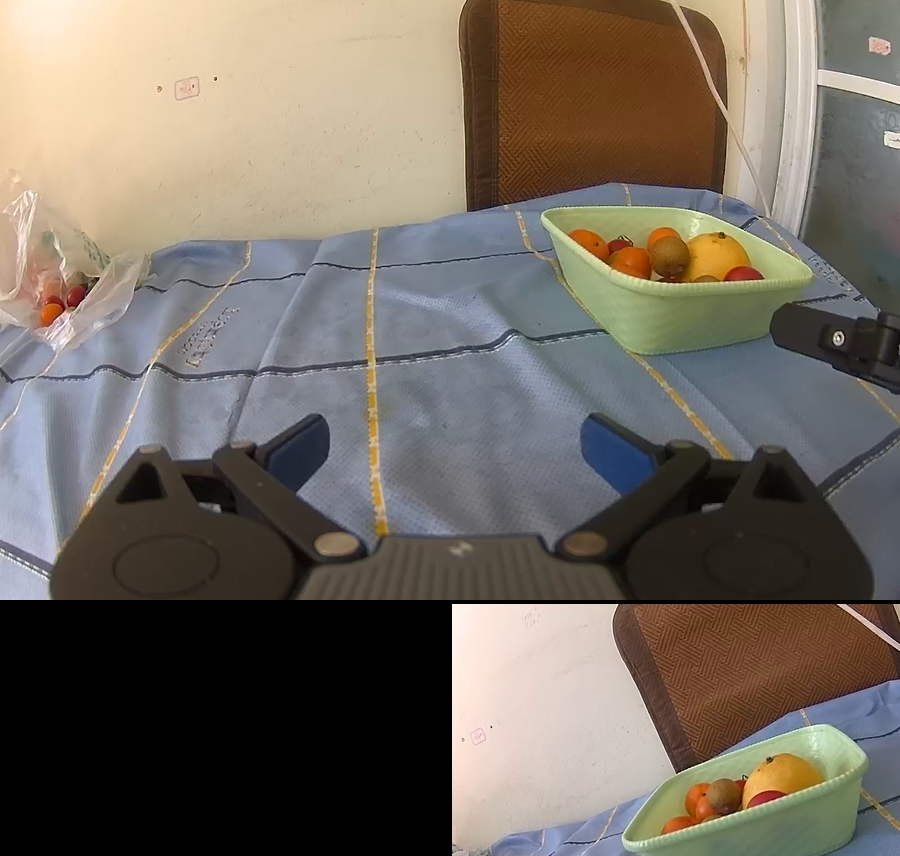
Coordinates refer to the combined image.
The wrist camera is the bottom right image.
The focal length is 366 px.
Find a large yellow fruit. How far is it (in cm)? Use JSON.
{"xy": [787, 773], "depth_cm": 24.3}
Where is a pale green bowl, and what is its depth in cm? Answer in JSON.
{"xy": [753, 849], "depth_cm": 22.0}
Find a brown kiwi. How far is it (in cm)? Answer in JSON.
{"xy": [723, 795], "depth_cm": 26.6}
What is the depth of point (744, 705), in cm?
49.4
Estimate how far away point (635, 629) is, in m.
0.45
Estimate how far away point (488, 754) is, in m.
0.54
